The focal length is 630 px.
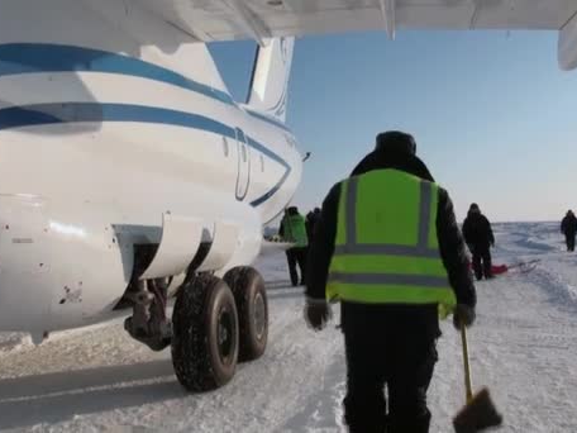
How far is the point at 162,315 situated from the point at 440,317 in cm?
239

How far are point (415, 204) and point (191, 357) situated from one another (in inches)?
95.6

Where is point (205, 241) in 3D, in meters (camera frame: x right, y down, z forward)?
(-0.69, 0.21, 5.24)

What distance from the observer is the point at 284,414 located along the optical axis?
154 inches

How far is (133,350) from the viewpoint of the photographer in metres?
6.03

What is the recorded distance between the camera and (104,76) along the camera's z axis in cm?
417

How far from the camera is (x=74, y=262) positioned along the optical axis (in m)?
3.58

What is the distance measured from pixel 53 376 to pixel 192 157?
6.95 ft

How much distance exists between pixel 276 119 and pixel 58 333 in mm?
3953

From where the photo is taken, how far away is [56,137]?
12.1ft

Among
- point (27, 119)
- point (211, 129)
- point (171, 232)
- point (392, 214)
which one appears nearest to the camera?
point (392, 214)

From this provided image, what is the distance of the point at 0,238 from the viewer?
3.20 m

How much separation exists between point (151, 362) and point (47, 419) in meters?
1.59

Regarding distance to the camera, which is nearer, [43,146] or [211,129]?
[43,146]

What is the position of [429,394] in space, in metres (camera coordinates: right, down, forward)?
(0.96, 1.21, 4.32)

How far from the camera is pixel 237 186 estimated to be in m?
6.29

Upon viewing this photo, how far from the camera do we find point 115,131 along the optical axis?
165 inches

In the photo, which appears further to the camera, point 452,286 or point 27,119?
point 27,119

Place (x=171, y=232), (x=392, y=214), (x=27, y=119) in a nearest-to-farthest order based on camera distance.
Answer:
(x=392, y=214), (x=27, y=119), (x=171, y=232)

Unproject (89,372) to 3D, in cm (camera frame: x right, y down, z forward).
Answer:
(-166, 130, 516)

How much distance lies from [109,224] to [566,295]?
7568mm

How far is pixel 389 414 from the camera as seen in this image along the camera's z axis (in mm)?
2796

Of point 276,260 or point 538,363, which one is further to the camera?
point 276,260
